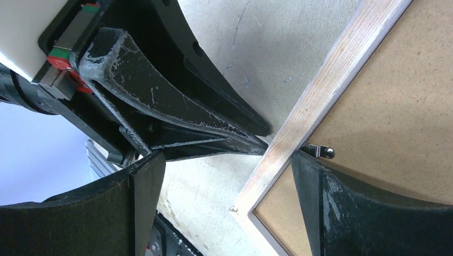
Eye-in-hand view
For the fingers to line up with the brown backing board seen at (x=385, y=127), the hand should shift 3 inches to the right.
